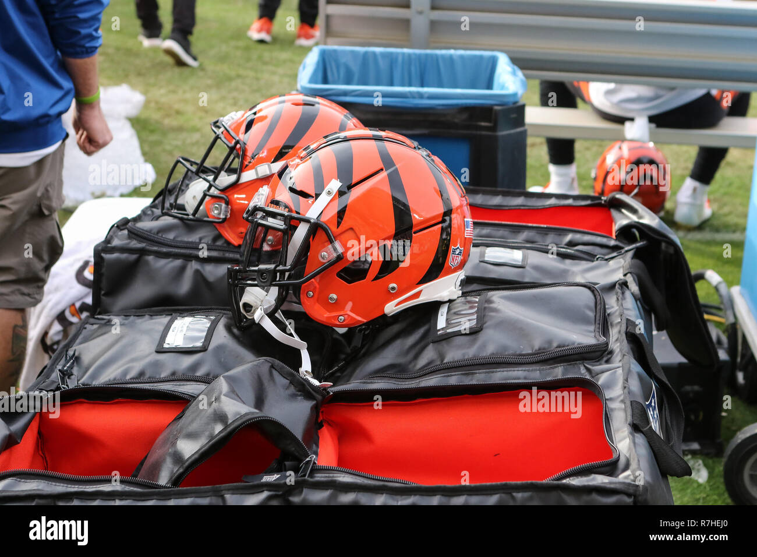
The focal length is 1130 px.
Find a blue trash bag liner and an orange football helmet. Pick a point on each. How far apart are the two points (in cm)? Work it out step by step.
Blue trash bag liner: pixel (411, 76), depth ~ 216.4 cm
Orange football helmet: pixel (353, 231), depth ~ 149.9 cm
Gap in the image plane ~ 34.0 cm
Depth gap = 216.4 - 149.9 = 66.5 cm
Straight-line distance = sqrt(gap in the image plane**2 + depth gap**2) = sqrt(34.0**2 + 66.5**2) = 74.7 cm
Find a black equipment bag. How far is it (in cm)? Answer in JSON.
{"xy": [161, 264], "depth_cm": 164.7}
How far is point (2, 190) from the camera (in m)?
1.628
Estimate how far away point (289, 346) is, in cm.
155.8
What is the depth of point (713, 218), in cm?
273.4
